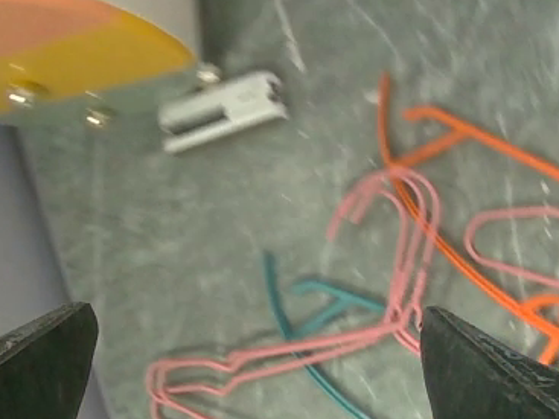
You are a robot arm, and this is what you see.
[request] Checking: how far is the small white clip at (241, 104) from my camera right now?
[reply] 46.2 cm
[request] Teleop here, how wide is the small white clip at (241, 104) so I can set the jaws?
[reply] 4.1 cm
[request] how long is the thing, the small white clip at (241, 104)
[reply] 10.0 cm
